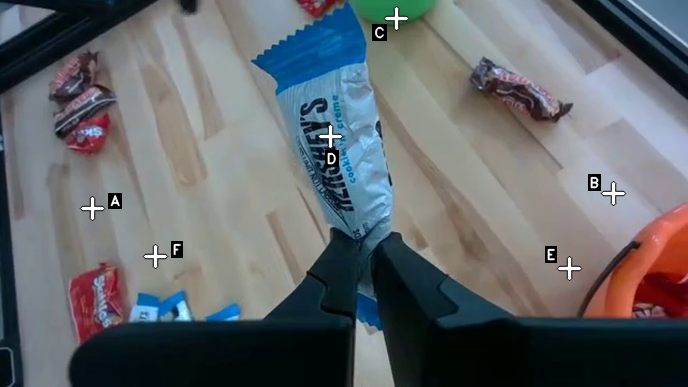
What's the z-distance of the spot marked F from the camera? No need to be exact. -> about 39 centimetres
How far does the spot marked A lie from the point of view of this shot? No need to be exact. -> about 43 centimetres
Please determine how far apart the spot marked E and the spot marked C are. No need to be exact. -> about 31 centimetres
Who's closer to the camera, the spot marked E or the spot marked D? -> the spot marked D
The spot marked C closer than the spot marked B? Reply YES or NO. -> NO
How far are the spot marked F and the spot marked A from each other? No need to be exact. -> about 12 centimetres
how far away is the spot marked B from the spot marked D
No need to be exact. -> about 33 centimetres
